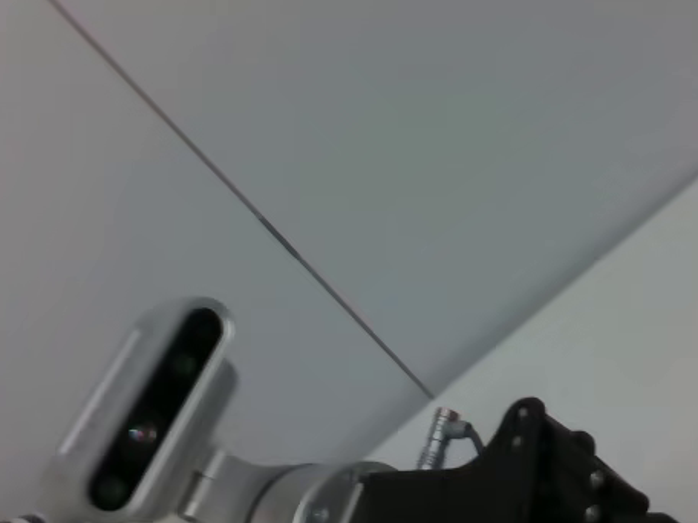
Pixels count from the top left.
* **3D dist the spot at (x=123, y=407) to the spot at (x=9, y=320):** 0.432 meters.
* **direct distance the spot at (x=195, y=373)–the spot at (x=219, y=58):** 0.390 meters.
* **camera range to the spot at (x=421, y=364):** 0.785 meters.
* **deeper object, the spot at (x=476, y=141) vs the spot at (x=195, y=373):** The spot at (x=476, y=141).
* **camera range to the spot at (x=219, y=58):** 0.678 meters.
